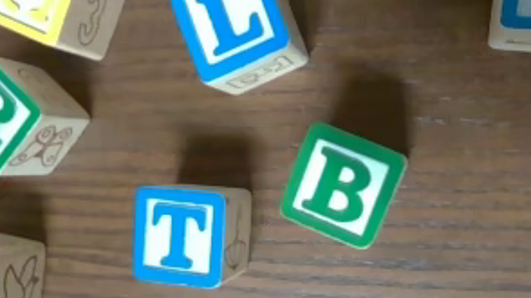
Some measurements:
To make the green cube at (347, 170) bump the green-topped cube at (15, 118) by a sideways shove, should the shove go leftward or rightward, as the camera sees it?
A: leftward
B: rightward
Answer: A
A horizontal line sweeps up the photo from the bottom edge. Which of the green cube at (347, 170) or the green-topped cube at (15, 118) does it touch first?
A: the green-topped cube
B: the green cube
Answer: B
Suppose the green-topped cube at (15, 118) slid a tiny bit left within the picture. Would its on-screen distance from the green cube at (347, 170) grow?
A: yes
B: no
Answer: A
